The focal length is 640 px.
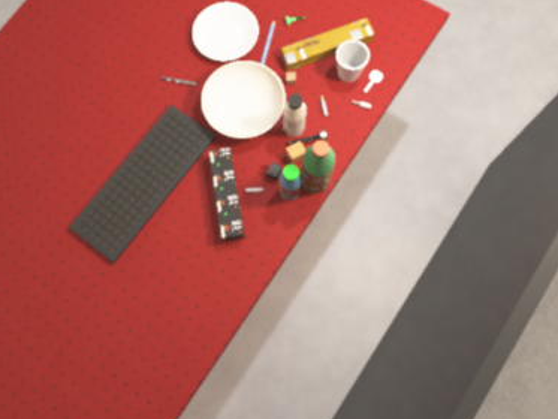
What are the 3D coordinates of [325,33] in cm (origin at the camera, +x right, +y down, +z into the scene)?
(10.5, -40.0, 145.2)

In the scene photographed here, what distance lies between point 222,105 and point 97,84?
30.1cm

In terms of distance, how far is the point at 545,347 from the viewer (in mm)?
1928

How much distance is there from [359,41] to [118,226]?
682mm

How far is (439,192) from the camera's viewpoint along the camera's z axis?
2046mm

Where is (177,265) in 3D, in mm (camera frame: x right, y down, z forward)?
(-216, 119, 1353)

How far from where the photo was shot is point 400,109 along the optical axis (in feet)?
6.948

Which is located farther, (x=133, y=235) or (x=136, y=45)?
(x=136, y=45)

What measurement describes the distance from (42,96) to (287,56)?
0.581m

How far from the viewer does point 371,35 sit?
1453 mm

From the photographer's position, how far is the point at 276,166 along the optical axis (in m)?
1.382

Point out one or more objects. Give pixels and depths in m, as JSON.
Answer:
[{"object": "cup", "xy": [352, 57], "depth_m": 1.447}, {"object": "box", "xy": [226, 195], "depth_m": 1.353}, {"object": "plate", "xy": [225, 32], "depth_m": 1.490}, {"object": "bottle", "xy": [295, 115], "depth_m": 1.320}]

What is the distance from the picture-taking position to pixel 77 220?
1363 mm

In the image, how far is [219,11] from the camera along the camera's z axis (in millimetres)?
1492

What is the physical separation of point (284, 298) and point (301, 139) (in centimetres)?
69.6

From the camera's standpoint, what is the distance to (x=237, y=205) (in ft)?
4.418
